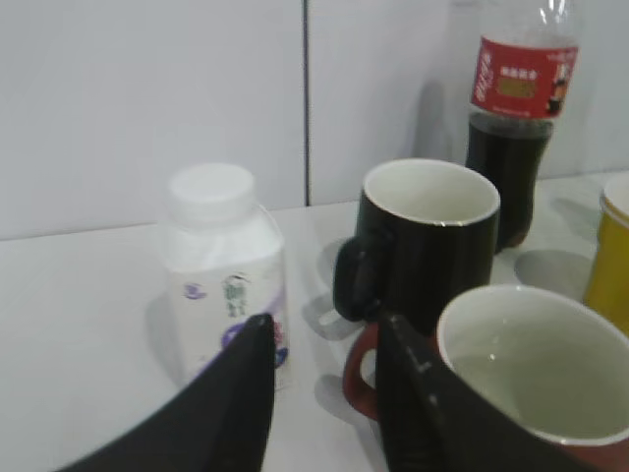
From the tips of the fingers, how far forward along the approach axis is the white bottle near (223, 251)?
1. 0.061m
2. 0.099m
2
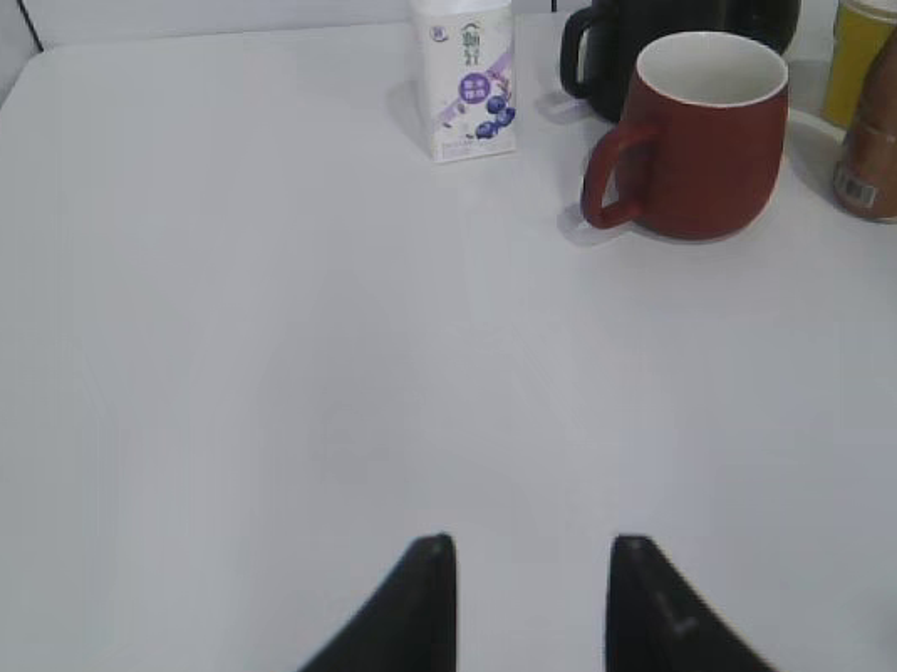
From the tips of the fingers, how far forward along the approach axis is the red cup near (691, 151)?
1. 0.158m
2. 0.076m
3. 0.684m
4. 0.329m
4
